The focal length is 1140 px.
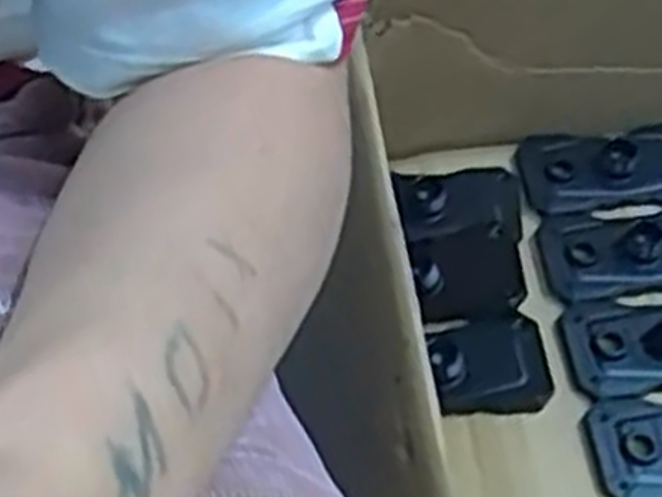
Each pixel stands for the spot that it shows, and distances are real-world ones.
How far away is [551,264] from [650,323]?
66mm

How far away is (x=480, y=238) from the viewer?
0.681 meters

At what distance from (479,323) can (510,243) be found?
5.4 cm

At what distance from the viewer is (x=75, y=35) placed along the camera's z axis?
33.9 centimetres

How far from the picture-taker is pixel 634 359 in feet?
2.072

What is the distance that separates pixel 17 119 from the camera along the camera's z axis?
40.4 cm

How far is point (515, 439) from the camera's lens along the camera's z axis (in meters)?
0.604

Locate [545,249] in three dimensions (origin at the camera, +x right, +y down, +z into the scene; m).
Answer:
(0.124, 0.000, 0.688)

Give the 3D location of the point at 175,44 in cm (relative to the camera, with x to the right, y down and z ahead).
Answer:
(-4.5, -5.9, 32.9)

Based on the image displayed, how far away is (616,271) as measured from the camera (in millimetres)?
669

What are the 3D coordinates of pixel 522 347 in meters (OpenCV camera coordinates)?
(0.105, 0.054, 0.646)

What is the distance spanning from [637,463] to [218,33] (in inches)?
14.55

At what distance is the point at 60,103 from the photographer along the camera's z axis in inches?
16.85

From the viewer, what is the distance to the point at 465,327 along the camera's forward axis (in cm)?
65.1

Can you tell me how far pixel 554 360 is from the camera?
64.1 cm

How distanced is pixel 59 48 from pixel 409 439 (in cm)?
21.8

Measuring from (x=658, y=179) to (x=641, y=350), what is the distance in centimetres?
13.6
